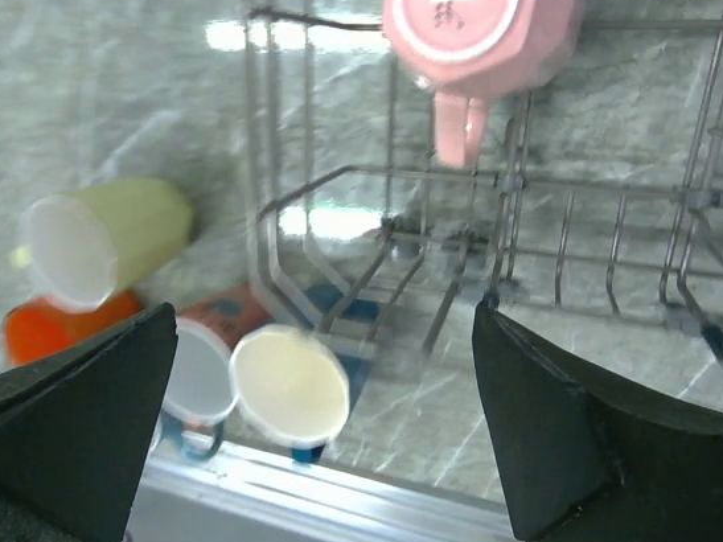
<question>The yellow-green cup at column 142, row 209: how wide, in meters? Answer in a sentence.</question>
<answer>The width across the yellow-green cup at column 142, row 209 works out to 0.073 m.</answer>
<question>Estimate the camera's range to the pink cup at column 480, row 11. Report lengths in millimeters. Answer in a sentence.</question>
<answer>The depth of the pink cup at column 480, row 11 is 187 mm.</answer>
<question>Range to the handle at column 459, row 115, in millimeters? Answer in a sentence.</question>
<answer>The z-distance from the camera to the handle at column 459, row 115 is 238 mm.</answer>
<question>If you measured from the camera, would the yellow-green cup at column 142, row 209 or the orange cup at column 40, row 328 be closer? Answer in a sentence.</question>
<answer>Out of the yellow-green cup at column 142, row 209 and the orange cup at column 40, row 328, closest to the camera is the yellow-green cup.</answer>
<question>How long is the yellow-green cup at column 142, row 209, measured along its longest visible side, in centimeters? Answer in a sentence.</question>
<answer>In the real world, the longest dimension of the yellow-green cup at column 142, row 209 is about 12.4 cm.</answer>
